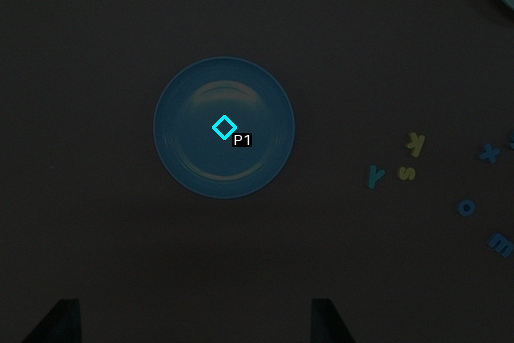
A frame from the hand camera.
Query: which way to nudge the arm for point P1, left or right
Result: Right
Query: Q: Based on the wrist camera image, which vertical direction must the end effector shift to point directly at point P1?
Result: Up
